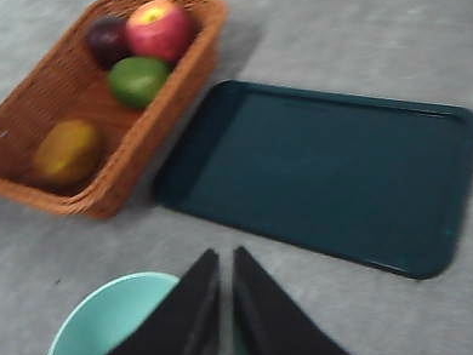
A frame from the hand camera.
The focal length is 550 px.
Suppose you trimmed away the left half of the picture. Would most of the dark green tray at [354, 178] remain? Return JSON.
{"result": "yes"}
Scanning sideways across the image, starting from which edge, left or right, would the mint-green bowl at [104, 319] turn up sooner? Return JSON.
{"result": "left"}
